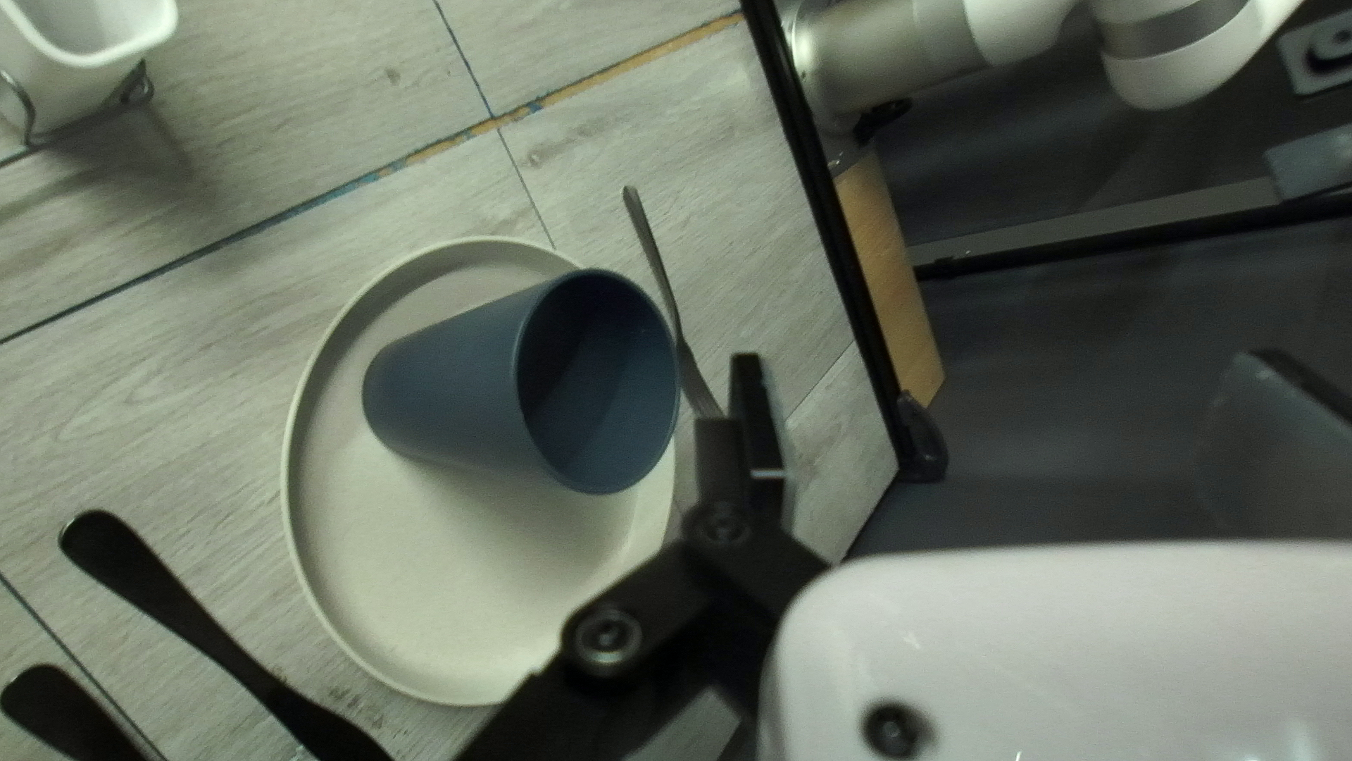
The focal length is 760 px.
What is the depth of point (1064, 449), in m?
0.723
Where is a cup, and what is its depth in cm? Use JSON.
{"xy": [514, 400], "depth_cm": 27.2}
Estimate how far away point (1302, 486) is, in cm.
12.4
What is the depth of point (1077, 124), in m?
0.868
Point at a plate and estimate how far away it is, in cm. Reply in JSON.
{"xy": [453, 559], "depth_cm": 41.3}
